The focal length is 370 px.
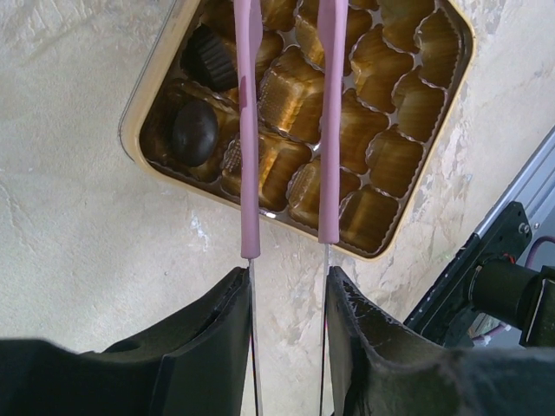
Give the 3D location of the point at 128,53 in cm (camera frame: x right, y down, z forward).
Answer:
(-8.0, -8.4, 21.0)

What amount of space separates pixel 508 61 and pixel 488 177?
0.121 metres

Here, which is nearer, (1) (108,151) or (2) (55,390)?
(2) (55,390)

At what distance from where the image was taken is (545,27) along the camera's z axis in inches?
15.06

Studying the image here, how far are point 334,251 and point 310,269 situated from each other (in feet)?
0.081

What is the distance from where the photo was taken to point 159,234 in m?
0.239

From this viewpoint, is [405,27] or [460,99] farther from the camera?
[460,99]

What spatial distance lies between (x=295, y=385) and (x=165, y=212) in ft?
0.628

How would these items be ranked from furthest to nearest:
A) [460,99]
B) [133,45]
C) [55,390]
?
[460,99] > [133,45] > [55,390]

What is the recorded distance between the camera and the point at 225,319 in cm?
9.3

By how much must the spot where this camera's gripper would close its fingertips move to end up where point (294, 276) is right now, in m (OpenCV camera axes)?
(0.009, 0.028, 0.147)

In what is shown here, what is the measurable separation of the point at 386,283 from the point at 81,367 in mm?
335

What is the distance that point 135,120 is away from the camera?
16.8cm

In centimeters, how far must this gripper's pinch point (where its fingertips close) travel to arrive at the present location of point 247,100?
6.8

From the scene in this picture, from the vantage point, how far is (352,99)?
0.745 feet

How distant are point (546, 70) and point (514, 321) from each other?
11.27 inches

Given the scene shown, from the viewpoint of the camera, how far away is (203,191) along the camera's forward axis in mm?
188

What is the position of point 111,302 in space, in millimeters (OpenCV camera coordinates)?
(-100, 57, 234)

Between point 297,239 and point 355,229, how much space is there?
4.6 centimetres

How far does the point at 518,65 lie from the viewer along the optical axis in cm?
37.3

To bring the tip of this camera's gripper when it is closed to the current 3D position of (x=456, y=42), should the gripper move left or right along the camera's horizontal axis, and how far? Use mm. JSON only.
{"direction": "right", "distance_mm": 125}

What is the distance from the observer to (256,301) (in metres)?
0.283

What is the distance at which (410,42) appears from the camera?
0.781ft

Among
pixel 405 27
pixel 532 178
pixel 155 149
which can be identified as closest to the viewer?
pixel 155 149

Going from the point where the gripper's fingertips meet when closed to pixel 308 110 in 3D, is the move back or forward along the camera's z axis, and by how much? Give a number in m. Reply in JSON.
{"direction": "forward", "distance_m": 0.071}

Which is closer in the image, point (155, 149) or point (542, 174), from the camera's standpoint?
point (155, 149)

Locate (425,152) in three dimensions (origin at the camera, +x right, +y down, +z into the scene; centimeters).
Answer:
(10.5, -4.0, 25.6)
